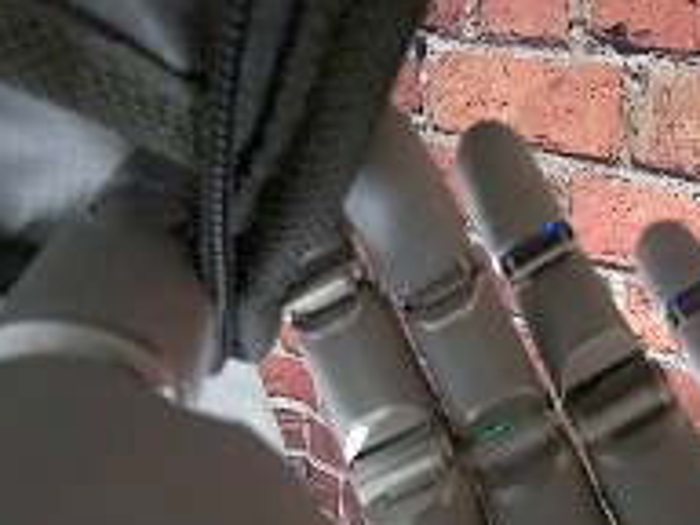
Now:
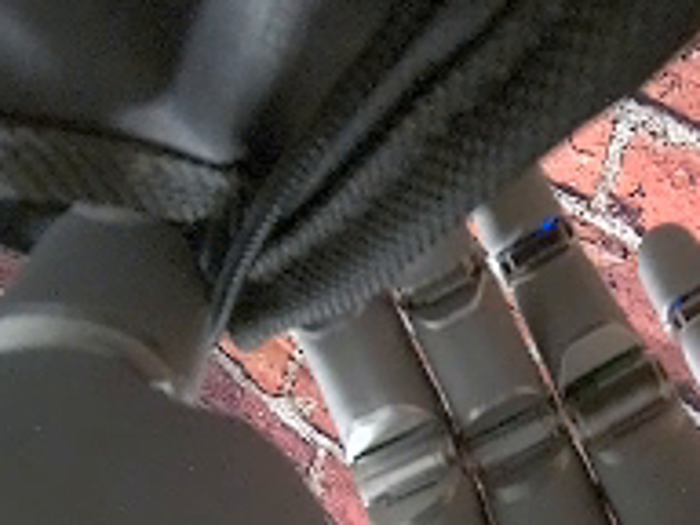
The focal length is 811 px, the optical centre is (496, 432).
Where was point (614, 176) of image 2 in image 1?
out of view
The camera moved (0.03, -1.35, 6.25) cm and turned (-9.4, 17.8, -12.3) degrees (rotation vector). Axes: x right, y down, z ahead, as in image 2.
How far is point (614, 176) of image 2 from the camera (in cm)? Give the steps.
Match in image 1: out of view, so can't triangulate
Depth by eye ≈ 46.6 cm
